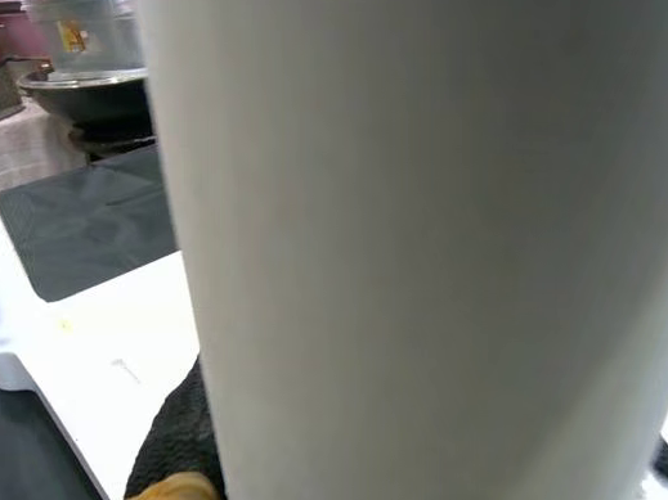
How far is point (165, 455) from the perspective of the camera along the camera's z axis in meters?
0.067

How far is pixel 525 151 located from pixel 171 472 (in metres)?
0.055

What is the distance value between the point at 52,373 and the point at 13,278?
2.57 inches

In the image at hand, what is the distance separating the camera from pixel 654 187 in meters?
0.047

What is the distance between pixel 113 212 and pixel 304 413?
590 mm

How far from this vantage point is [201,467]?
0.218 feet

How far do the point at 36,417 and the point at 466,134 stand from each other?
35.7 centimetres

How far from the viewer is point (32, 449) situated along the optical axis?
0.983 feet

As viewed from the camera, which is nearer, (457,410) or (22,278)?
(457,410)

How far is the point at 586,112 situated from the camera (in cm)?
4.5

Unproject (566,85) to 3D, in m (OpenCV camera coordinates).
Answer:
(0.020, -0.014, 0.045)

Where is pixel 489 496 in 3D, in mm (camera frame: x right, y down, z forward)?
(18, 28, 60)

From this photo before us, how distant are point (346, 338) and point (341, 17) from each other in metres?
0.029

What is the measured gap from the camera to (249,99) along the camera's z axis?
47mm

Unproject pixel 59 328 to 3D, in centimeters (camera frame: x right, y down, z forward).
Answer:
(-17.8, 5.1, 34.1)

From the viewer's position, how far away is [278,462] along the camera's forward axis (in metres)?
0.062

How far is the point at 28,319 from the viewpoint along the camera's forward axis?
333 millimetres

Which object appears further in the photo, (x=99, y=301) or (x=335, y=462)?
(x=99, y=301)

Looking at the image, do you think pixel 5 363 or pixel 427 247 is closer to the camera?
pixel 427 247

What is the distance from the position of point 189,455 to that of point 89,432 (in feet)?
0.795

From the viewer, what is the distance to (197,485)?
2.56 inches
